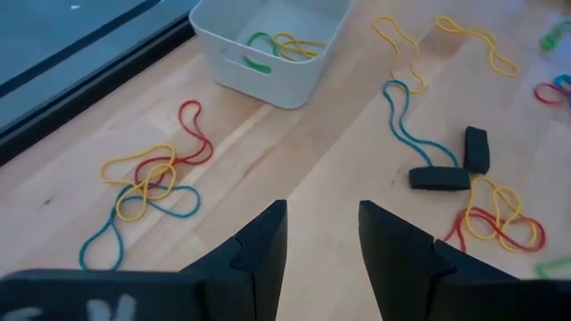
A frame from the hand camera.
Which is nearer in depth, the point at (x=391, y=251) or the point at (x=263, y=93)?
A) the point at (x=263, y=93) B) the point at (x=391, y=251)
B)
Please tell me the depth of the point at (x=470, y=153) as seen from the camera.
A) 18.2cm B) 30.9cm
B)
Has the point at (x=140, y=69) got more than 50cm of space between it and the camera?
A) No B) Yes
A)
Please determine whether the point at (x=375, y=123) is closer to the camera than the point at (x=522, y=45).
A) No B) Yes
B)
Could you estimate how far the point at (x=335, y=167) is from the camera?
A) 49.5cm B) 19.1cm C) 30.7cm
C)
